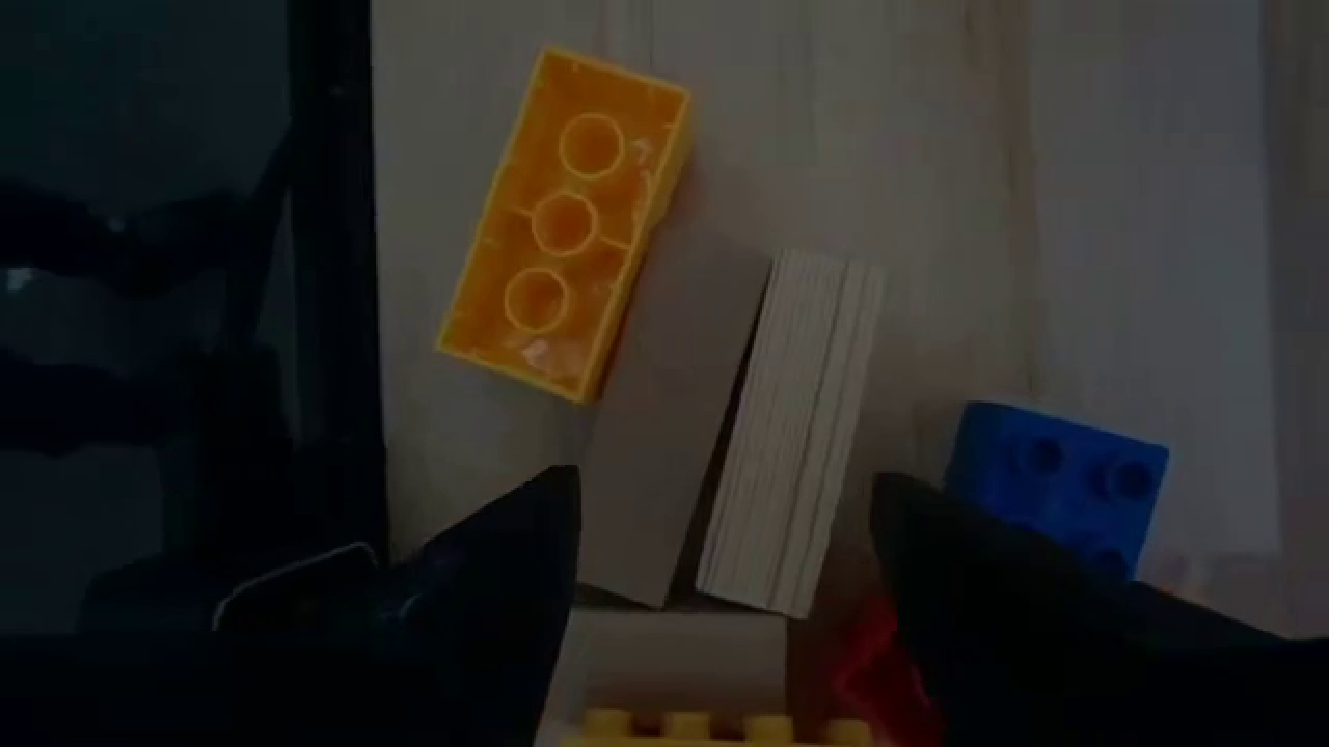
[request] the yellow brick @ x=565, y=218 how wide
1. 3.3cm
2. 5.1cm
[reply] 1
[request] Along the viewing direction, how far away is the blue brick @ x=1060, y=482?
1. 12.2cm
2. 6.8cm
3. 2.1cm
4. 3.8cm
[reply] 1
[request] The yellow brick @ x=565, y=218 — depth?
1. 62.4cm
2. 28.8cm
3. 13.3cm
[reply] 3
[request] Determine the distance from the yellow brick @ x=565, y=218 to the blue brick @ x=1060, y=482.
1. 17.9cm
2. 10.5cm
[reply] 2
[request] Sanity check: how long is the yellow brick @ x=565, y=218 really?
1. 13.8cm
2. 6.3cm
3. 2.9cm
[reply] 2
